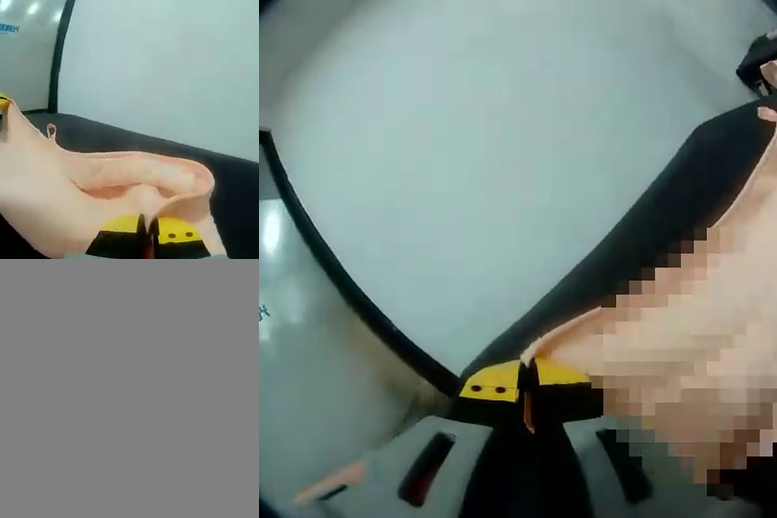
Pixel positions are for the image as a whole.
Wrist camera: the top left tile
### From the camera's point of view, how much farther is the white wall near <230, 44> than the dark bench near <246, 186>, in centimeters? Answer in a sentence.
That's about 13 centimetres.

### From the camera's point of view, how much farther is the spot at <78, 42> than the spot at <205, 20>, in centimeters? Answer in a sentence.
That's about 40 centimetres.

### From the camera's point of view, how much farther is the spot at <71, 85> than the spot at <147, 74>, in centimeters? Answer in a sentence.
That's about 28 centimetres.

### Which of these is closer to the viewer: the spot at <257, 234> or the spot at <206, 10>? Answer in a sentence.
The closer one is the spot at <257, 234>.

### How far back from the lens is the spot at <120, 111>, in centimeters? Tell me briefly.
Depth: 79 centimetres.

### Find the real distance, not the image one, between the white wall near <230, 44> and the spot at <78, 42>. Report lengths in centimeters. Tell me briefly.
Somewhere around 84 centimetres.

